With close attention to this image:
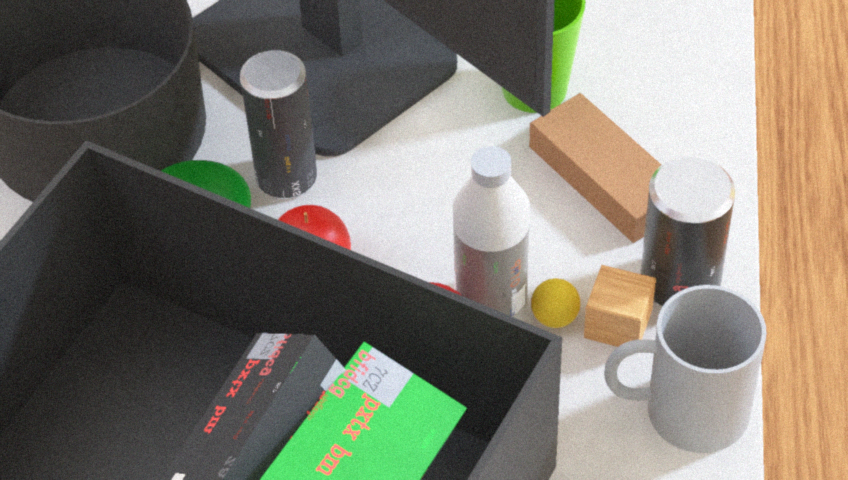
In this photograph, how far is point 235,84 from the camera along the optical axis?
5.475ft

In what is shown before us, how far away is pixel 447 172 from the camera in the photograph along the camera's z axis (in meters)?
1.61

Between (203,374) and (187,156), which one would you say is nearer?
(203,374)

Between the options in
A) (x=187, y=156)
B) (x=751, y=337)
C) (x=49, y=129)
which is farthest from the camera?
(x=187, y=156)

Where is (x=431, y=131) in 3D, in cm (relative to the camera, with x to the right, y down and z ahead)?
(0.7, -9.5, 163.9)

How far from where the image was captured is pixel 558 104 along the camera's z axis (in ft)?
5.42

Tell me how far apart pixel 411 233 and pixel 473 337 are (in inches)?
9.78

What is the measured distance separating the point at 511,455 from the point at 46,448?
0.39m

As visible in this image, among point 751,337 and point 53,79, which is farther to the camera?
point 53,79

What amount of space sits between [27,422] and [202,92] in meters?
0.34

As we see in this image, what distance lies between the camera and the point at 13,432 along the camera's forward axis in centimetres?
145.4

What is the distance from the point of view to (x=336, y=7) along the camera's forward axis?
1638 millimetres

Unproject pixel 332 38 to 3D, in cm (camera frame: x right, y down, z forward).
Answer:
(-8.2, -18.1, 167.8)

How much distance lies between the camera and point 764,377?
239.7 cm

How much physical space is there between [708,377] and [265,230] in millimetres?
339

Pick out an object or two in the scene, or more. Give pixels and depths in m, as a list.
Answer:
- mug [693, 392]: 1.367 m
- can [279, 123]: 1.516 m

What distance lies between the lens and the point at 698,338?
1441 mm

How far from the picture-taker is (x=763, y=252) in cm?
252.3
